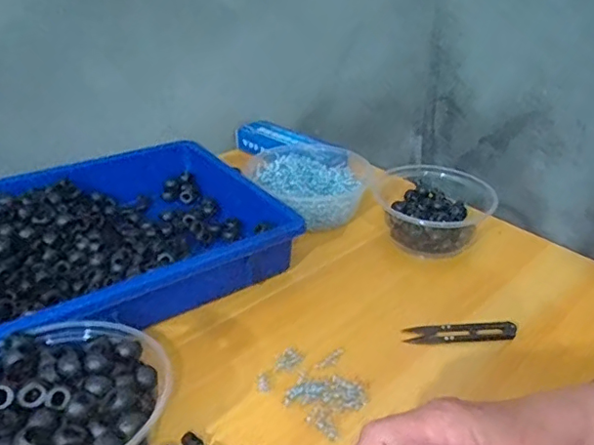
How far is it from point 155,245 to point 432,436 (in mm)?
396

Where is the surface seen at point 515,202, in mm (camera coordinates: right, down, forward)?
(441, -42, 1051)

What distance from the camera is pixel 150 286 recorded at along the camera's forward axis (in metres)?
0.46

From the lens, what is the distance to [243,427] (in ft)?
1.31

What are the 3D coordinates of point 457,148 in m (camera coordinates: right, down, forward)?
(0.335, -0.154, 1.108)

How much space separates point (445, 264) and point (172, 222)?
29.7 centimetres

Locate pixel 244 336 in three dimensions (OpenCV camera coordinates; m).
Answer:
(-0.043, 0.099, 0.484)

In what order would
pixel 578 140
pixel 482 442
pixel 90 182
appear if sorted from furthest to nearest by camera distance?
pixel 578 140
pixel 90 182
pixel 482 442

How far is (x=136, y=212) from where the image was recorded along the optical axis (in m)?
0.64

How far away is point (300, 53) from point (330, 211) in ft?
1.21

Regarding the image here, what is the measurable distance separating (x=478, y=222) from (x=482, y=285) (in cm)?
11.9

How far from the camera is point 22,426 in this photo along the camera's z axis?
341mm

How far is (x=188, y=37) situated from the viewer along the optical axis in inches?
29.16

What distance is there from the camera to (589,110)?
820 millimetres

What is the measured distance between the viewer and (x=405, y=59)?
3.315 ft

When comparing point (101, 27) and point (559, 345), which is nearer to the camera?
point (559, 345)

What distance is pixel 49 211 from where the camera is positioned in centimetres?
58.3

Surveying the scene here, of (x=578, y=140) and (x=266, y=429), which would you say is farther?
(x=578, y=140)

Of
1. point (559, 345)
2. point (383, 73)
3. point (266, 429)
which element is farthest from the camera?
point (383, 73)

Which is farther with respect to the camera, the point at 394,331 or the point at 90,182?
the point at 90,182

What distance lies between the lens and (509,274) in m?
0.56

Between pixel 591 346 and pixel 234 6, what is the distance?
61.4cm

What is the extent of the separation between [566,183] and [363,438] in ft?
2.80
